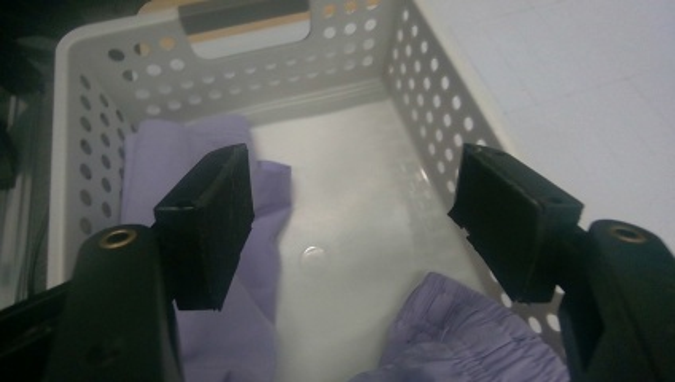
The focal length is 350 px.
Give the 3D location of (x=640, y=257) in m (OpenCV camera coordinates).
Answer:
(0.056, 0.012, 0.063)

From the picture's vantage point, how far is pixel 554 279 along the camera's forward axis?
79 mm

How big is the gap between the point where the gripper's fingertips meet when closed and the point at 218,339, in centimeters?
10.1

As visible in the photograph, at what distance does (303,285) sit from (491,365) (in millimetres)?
114

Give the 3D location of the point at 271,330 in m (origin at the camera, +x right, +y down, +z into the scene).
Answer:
(-0.035, 0.073, 0.181)

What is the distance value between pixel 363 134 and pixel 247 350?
0.170 metres

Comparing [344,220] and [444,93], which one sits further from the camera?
[344,220]

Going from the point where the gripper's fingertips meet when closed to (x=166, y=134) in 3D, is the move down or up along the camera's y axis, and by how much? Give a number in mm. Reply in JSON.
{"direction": "up", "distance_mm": 29}

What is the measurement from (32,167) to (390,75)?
1192 millimetres

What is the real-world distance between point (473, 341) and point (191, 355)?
0.406 feet

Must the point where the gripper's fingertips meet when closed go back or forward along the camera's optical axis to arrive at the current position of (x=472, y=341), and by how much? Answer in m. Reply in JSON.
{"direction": "forward", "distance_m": 0.049}

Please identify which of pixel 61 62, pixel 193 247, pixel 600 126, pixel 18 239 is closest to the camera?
pixel 193 247

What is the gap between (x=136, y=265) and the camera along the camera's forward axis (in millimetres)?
64

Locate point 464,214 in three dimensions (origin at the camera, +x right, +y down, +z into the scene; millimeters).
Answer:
(39, 7, 107)

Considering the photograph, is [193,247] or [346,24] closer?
[193,247]

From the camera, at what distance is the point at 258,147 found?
260 mm

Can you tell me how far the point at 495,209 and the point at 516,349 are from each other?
0.303ft

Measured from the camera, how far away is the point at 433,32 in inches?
7.79

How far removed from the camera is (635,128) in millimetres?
273

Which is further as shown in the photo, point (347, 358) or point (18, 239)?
point (18, 239)

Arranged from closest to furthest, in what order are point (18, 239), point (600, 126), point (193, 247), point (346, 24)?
1. point (193, 247)
2. point (346, 24)
3. point (600, 126)
4. point (18, 239)

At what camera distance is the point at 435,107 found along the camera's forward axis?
0.713 ft

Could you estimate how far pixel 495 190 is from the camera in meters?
0.090

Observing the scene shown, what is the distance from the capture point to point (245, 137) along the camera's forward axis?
237mm

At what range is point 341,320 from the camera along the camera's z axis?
211 millimetres

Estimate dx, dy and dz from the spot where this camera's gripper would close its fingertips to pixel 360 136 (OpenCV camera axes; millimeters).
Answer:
(13, -38, 158)

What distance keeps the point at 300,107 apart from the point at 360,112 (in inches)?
1.90
